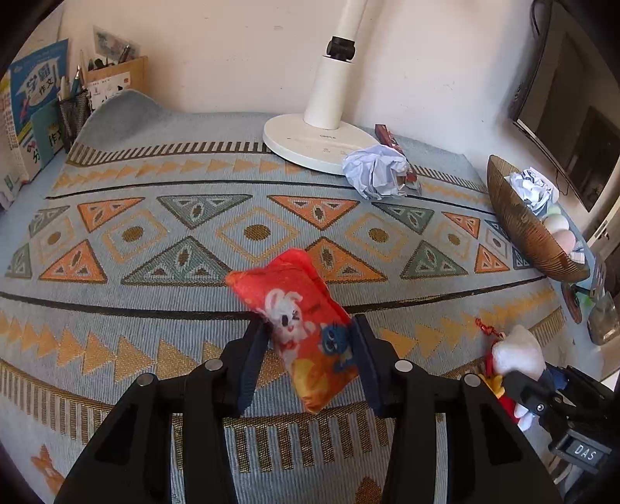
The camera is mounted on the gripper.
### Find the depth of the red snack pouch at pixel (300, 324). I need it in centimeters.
10.2

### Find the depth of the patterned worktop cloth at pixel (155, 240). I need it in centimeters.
14.6

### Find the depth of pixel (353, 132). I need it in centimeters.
29.5

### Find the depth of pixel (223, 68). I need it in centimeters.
24.7

